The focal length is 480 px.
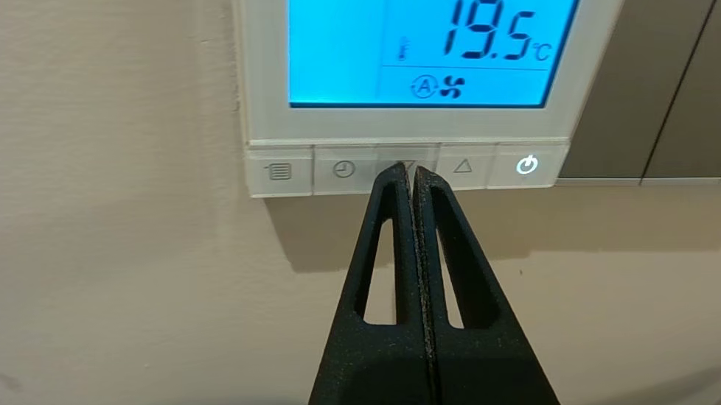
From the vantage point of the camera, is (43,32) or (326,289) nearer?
(43,32)

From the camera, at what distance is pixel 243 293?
0.539 feet

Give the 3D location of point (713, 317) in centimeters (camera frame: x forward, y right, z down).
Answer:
(22.4, 16.9, 5.5)

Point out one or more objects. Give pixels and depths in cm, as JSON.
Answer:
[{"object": "lit power button", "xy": [526, 165], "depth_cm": 12.9}, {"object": "buttons", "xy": [343, 168], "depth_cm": 12.1}]

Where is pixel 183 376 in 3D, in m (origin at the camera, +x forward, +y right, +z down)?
(0.184, -0.067, 0.066)

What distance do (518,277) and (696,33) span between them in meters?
0.100

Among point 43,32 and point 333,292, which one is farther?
point 333,292

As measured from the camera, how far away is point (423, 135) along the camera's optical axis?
11.9cm

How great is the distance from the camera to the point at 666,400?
0.873 ft

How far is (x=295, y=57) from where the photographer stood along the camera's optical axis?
103 millimetres

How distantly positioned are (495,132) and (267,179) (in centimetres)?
5.9

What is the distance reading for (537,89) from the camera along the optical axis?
0.117 metres

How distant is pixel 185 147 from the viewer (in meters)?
0.129

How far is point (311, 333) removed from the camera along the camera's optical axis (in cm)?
18.2

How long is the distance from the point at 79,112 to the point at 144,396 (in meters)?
0.120

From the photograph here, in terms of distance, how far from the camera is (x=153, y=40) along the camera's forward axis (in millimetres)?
111

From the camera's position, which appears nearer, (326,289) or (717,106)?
(717,106)
